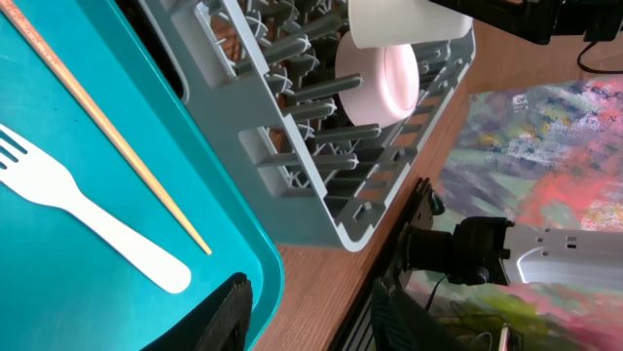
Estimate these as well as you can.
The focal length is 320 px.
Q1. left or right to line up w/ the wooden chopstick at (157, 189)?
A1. left

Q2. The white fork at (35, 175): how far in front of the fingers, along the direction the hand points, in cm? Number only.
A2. 9.0

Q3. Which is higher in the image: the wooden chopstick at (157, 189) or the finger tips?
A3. the wooden chopstick at (157, 189)

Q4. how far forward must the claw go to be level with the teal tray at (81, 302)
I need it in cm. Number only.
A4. 7.3

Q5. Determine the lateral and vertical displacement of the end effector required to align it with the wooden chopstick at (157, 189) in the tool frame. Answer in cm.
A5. 11.5 to the left, 4.0 down

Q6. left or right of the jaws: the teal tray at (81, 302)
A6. left

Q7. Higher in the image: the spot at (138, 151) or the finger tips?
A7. the spot at (138, 151)

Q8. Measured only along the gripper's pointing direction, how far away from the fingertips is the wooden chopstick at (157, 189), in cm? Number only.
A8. 13.5

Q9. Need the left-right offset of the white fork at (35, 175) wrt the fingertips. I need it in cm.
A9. 15.8 to the left

